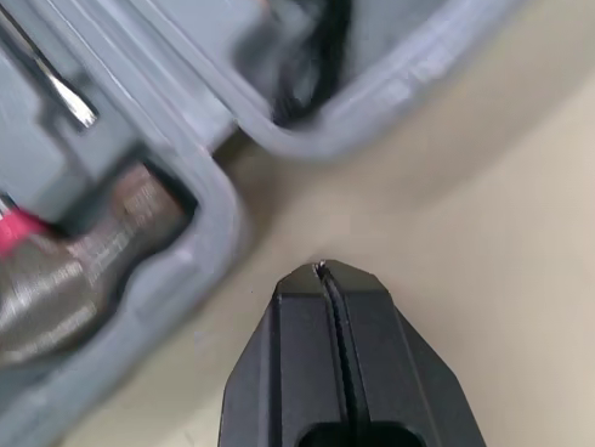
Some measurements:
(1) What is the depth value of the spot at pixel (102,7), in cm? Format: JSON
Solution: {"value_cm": 10.3}
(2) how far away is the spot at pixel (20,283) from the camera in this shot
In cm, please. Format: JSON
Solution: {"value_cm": 10.0}
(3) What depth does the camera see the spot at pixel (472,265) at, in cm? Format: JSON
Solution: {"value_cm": 9.5}
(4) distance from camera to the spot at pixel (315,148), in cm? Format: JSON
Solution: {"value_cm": 8.6}
